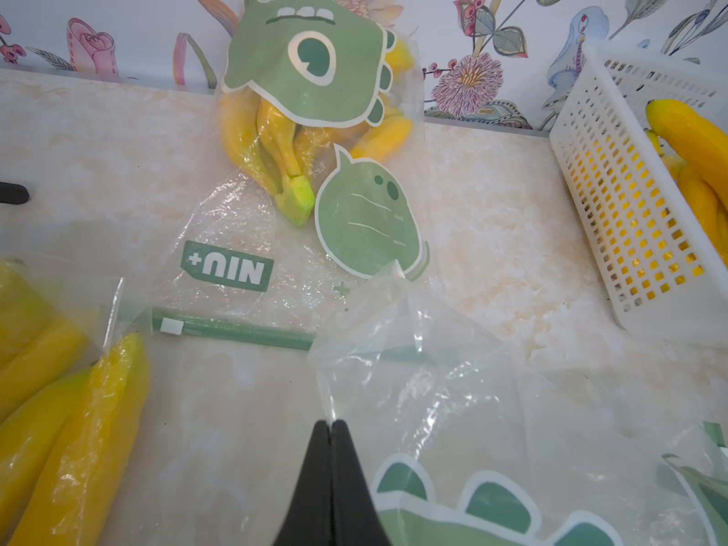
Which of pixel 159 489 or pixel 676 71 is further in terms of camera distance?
pixel 676 71

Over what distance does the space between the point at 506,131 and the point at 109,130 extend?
1.602 ft

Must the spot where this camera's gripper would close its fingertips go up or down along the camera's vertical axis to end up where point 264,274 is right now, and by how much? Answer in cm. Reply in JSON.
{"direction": "up", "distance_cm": 4.7}

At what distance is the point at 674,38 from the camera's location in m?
0.408

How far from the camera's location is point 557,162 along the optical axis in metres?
0.442

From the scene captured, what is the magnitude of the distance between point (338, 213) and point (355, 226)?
1.8 cm

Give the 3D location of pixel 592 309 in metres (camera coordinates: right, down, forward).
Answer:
(0.229, 0.034, 0.340)

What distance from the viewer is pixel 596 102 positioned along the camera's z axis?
1.173 feet

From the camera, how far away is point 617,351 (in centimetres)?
32.4

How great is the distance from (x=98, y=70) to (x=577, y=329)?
577 millimetres

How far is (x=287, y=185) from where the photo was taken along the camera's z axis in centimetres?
25.2

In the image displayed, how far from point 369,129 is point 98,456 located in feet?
0.973

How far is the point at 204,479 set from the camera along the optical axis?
0.185 metres

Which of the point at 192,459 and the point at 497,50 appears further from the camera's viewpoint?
the point at 497,50

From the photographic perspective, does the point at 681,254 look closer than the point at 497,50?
Yes

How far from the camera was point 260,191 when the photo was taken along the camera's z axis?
28.7cm

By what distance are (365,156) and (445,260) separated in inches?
4.85

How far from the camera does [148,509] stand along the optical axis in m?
0.171

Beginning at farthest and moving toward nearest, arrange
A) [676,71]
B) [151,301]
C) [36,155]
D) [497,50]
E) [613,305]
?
1. [676,71]
2. [497,50]
3. [613,305]
4. [36,155]
5. [151,301]

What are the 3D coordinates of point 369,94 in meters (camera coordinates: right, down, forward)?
(0.003, -0.154, 0.281)

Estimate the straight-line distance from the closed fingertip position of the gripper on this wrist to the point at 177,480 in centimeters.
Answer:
15.3

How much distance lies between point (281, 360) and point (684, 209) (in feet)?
1.070

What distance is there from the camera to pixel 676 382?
1.072 feet

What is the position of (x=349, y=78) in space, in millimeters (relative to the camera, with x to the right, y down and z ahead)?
(-14, -160, 264)

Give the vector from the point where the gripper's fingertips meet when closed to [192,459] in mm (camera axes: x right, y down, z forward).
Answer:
(-99, 63, 91)

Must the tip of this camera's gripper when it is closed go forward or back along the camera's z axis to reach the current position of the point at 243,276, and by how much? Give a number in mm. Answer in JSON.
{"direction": "forward", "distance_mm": 126}

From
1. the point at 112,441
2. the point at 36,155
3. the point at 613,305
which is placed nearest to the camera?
the point at 112,441
